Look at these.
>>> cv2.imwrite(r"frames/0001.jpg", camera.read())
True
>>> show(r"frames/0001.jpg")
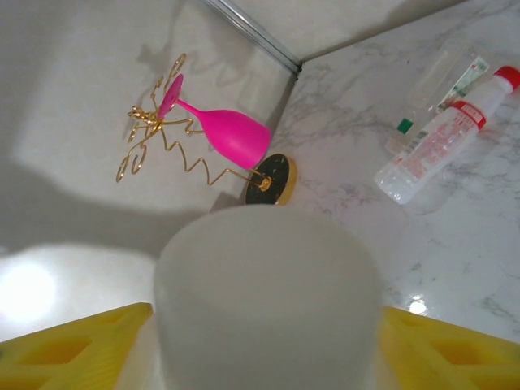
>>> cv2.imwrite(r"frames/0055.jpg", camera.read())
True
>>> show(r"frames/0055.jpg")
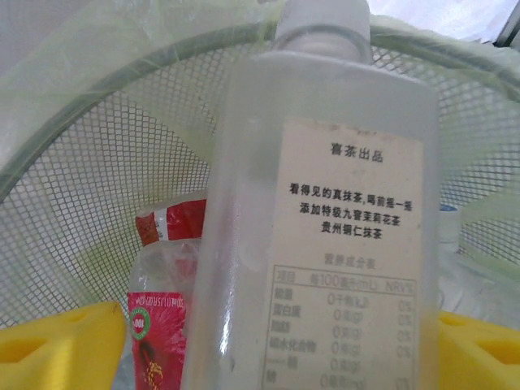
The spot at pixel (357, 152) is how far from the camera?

6.6 centimetres

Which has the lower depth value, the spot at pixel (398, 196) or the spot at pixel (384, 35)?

The spot at pixel (398, 196)

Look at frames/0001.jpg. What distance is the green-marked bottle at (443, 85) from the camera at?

41.7 centimetres

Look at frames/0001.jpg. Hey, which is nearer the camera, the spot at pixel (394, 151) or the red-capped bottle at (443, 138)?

The red-capped bottle at (443, 138)

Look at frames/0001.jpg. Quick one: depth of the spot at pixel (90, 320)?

7.8 centimetres

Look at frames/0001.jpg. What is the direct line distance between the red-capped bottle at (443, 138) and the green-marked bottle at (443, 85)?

8.5 centimetres

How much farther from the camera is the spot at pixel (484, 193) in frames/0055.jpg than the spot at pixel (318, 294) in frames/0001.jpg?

5.8 centimetres

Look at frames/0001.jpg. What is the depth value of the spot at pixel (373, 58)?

62.9 centimetres

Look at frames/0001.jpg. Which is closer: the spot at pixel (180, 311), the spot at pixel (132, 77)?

The spot at pixel (180, 311)

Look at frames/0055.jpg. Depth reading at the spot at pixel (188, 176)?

20.0 centimetres

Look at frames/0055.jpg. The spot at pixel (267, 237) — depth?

6.3 centimetres

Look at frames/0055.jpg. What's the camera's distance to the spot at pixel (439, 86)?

12.2 centimetres

